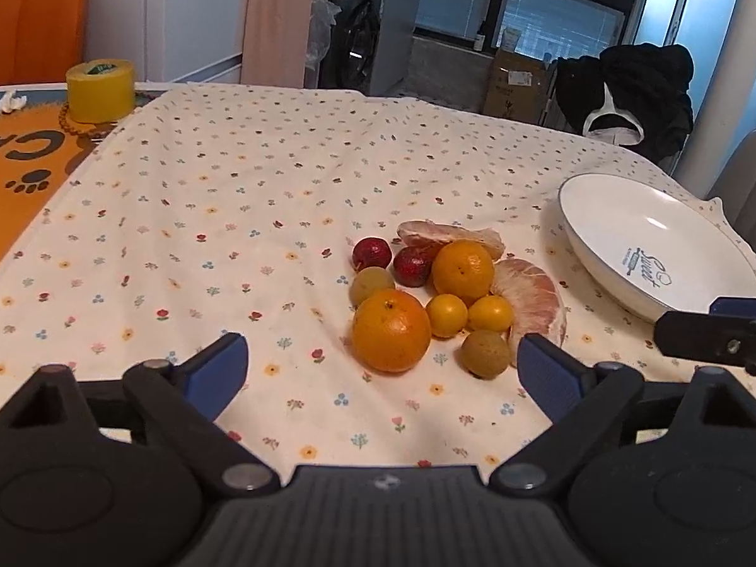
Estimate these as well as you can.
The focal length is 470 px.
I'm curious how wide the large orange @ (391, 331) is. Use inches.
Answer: Approximately 1.6 inches.
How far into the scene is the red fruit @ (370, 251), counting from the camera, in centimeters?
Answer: About 29.6 centimeters.
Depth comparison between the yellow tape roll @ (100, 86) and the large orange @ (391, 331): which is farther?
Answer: The yellow tape roll, I'd say.
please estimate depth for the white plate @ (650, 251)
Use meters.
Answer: Around 0.383 meters.
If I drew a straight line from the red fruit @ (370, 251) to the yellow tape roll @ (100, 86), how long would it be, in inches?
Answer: Estimated: 13.5 inches.
